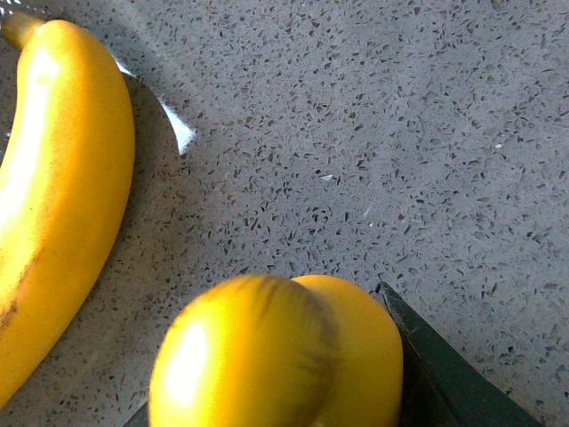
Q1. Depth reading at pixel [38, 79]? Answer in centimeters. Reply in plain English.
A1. 13 cm, roughly.

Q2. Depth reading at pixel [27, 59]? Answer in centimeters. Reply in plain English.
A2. 13 cm, roughly.

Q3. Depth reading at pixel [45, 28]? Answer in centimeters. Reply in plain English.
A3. 14 cm, roughly.

